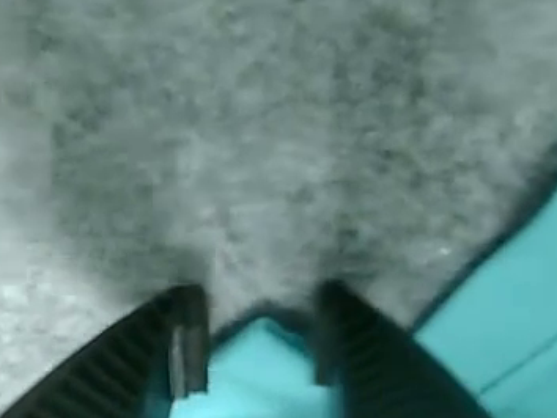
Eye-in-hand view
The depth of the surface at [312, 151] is 10.2 centimeters.
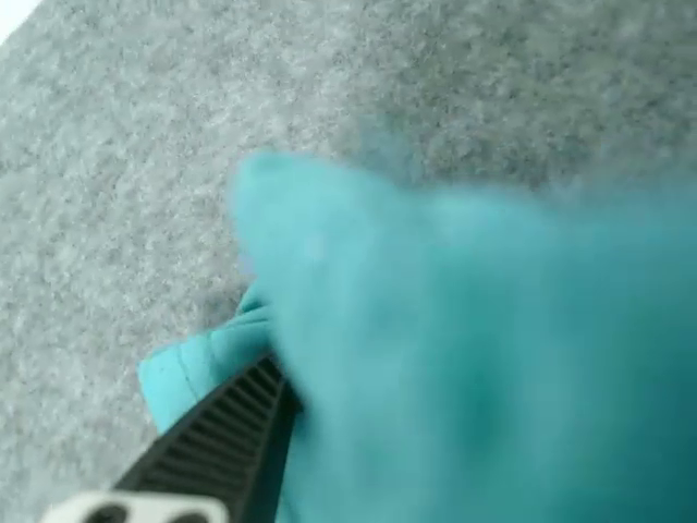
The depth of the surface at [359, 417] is 10.7 centimeters.
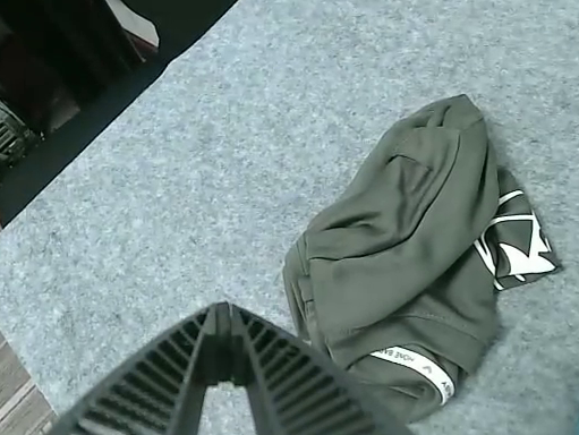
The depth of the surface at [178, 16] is 73.4 centimeters.
